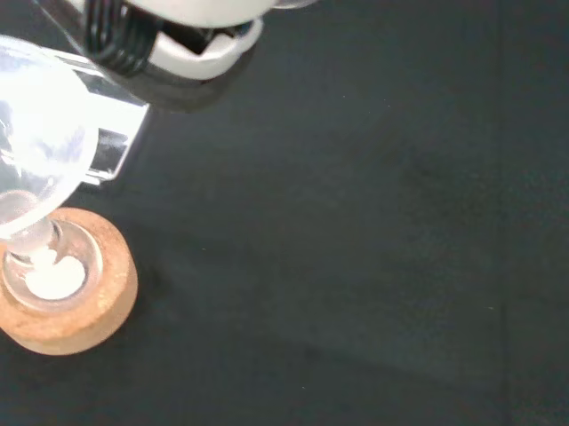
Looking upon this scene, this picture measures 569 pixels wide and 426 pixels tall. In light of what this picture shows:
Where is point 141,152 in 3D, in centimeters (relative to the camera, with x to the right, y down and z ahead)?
(-10.3, -4.4, 38.7)

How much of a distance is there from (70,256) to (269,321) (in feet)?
0.40

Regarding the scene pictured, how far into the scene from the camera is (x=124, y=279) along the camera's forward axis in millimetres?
310

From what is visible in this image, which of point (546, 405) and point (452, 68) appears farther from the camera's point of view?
point (452, 68)

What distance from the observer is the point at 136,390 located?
0.31m

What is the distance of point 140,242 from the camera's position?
1.154ft

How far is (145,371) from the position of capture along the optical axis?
1.023 feet

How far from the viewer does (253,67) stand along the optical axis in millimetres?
441

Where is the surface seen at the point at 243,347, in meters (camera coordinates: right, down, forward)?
(-0.026, 0.080, 0.324)

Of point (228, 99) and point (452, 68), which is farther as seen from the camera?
point (452, 68)

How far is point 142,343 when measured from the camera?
1.048ft

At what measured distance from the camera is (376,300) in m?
0.35

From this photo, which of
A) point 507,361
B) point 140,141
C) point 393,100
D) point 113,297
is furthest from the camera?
point 393,100

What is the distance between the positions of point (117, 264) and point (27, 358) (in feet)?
0.24

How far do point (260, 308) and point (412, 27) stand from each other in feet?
0.97

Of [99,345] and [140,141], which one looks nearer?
[99,345]

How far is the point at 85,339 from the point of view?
1.006ft

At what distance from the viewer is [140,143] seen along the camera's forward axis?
1.281 feet

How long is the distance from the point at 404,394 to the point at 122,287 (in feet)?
0.57

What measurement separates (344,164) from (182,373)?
0.610 feet

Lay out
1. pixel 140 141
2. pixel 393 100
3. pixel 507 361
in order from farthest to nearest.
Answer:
1. pixel 393 100
2. pixel 140 141
3. pixel 507 361

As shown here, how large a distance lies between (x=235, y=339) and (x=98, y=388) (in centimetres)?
8.0

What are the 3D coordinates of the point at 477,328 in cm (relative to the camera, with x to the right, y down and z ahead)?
(12.0, 7.3, 34.5)
